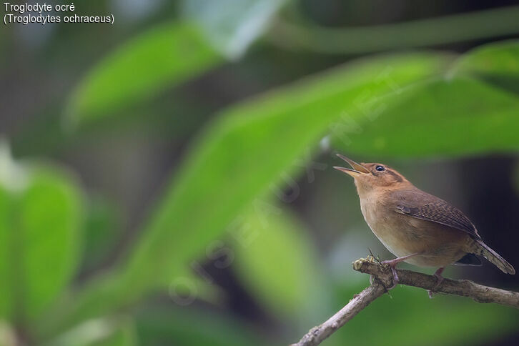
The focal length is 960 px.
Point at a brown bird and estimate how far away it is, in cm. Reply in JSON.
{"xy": [417, 221], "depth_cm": 44.0}
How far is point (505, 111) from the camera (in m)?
0.607
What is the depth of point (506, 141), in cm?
59.8
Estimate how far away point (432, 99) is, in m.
0.593
